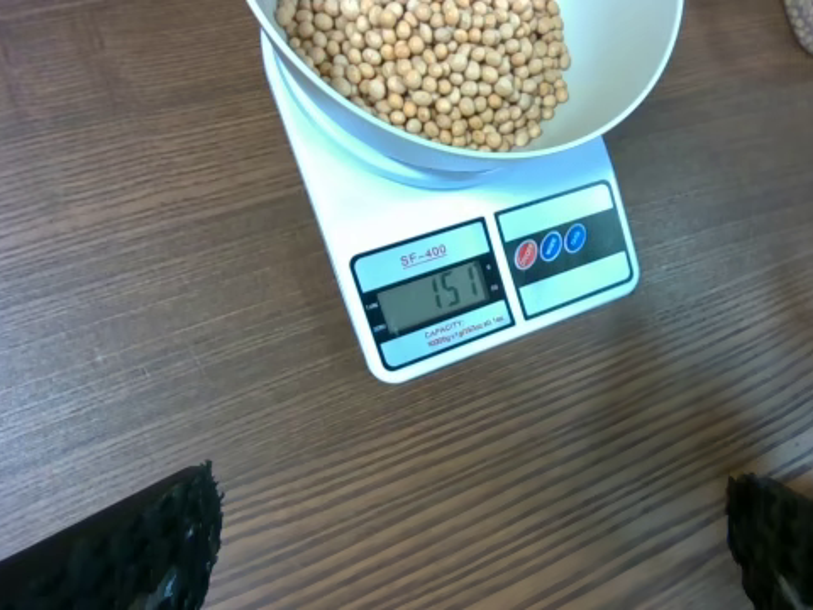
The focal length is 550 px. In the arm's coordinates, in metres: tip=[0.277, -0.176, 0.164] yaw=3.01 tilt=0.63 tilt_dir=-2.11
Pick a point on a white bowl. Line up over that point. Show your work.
White bowl: pixel (619, 31)
Spot straight below the gripper: (383, 415)
Gap right in the picture ≈ 0.086 m
Gap up in the picture ≈ 0.166 m
Picture right, in the arm's axes = (cos(yaw), sin(yaw)) = (cos(3.01), sin(3.01)) = (-0.991, 0.131)
Picture up, in the arm's axes = (-sin(yaw), cos(yaw)) = (-0.131, -0.991)
Move = gap right × picture right + gap up × picture up = 0.086 × (-0.991, 0.131) + 0.166 × (-0.131, -0.991) = (-0.107, -0.153) m
New position = tip + move = (0.277, -0.176) + (-0.107, -0.153) = (0.170, -0.329) m
Length of the move = √((-0.107)² + (-0.153)²) = 0.187 m
Lined up before the move (within 0.02 m)? 0.187 ≥ 0.02, so no
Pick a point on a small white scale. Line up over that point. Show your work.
Small white scale: pixel (476, 260)
Spot straight below the gripper: (383, 415)
Gap right in the picture ≈ 0.041 m
Gap up in the picture ≈ 0.074 m
Picture right, in the arm's axes = (cos(yaw), sin(yaw)) = (cos(3.01), sin(3.01)) = (-0.991, 0.131)
Picture up, in the arm's axes = (-sin(yaw), cos(yaw)) = (-0.131, -0.991)
Move = gap right × picture right + gap up × picture up = 0.041 × (-0.991, 0.131) + 0.074 × (-0.131, -0.991) = (-0.050, -0.068) m
New position = tip + move = (0.277, -0.176) + (-0.050, -0.068) = (0.227, -0.244) m
Length of the move = √((-0.050)² + (-0.068)²) = 0.084 m
Lined up before the move (within 0.02 m)? 0.084 ≥ 0.02, so no
